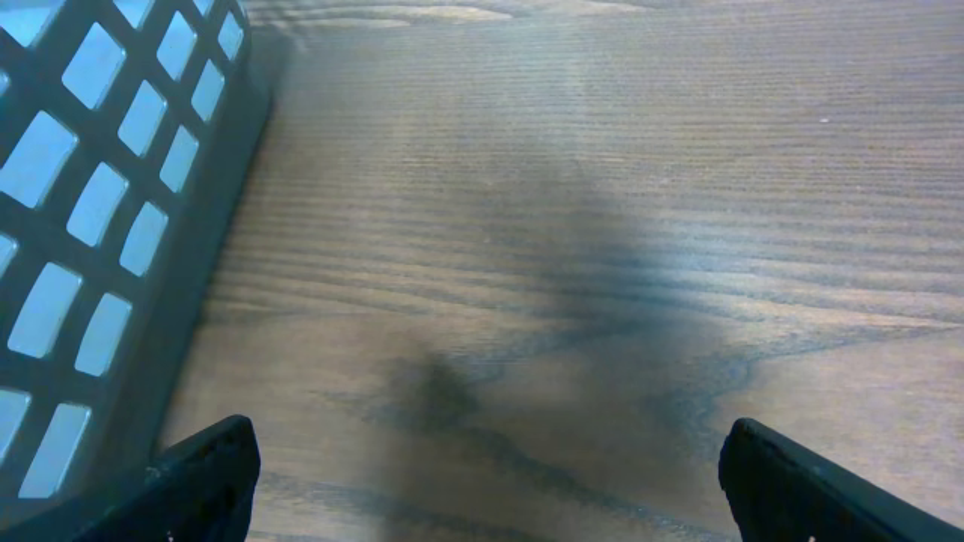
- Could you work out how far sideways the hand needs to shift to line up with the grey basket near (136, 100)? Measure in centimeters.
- left by 11.7 cm
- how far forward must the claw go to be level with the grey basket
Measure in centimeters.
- 10.1 cm
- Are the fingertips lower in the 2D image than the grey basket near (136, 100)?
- yes
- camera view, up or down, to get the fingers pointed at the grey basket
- up
